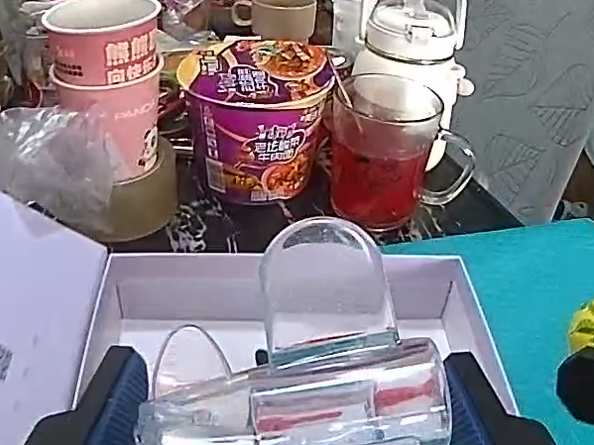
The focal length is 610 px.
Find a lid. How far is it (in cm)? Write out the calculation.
Pixel: (246, 73)
Opposite edges: (178, 72), (333, 72)
Size in pixels = 333 - 178 = 155 px
Real size ~ 13.0 cm
Distance = focal length * real size / size in pixels = 610 * 13.0 / 155 = 51.2 cm
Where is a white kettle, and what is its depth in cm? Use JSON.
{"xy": [412, 33], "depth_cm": 48.3}
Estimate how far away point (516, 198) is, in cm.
75.0
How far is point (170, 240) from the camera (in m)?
0.481
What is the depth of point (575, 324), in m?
0.130
